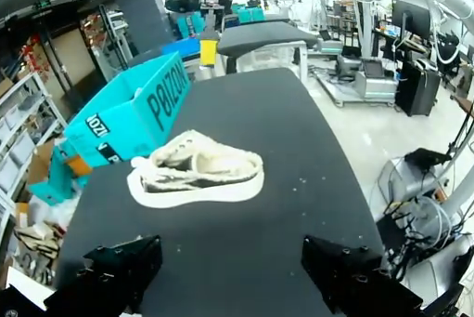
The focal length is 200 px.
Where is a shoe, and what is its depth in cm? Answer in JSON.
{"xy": [213, 181], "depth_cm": 30.7}
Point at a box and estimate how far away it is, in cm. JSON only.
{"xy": [127, 121], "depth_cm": 38.9}
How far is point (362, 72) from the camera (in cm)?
141.7
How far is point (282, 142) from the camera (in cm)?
40.1
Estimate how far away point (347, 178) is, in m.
0.308
